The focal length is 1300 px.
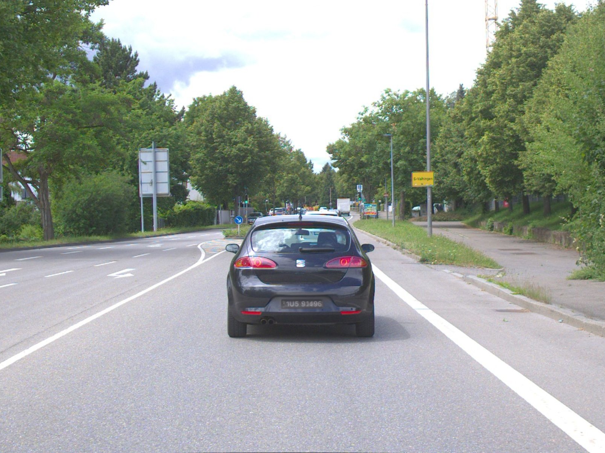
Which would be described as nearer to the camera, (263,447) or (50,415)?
(263,447)

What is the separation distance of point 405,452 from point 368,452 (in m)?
0.25

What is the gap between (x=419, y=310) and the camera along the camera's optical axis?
20548 millimetres

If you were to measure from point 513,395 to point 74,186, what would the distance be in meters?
60.2

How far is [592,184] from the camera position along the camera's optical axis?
27.3m

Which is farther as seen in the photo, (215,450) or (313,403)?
(313,403)

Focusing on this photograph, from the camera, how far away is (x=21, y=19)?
41.8 meters

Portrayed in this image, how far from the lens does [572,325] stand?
1728cm

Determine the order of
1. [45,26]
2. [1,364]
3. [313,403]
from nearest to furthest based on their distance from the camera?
1. [313,403]
2. [1,364]
3. [45,26]

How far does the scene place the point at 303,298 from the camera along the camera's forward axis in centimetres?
1408

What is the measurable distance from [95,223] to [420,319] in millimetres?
55654

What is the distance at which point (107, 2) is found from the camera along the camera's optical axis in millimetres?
50412

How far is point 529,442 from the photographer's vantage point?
336 inches

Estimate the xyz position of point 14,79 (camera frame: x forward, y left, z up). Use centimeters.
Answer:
(4430, 989, 503)

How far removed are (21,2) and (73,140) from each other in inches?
979

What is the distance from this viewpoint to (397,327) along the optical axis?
17202 millimetres

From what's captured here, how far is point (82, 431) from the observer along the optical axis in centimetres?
899

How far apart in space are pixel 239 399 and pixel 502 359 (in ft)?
12.6

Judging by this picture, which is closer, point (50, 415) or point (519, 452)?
point (519, 452)

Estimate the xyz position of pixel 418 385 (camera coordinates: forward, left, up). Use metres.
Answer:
(11.26, -1.00, -1.37)

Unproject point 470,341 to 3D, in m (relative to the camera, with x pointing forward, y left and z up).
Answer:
(15.29, -1.98, -1.34)

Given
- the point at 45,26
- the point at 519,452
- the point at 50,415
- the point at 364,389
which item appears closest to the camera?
the point at 519,452

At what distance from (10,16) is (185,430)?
118ft
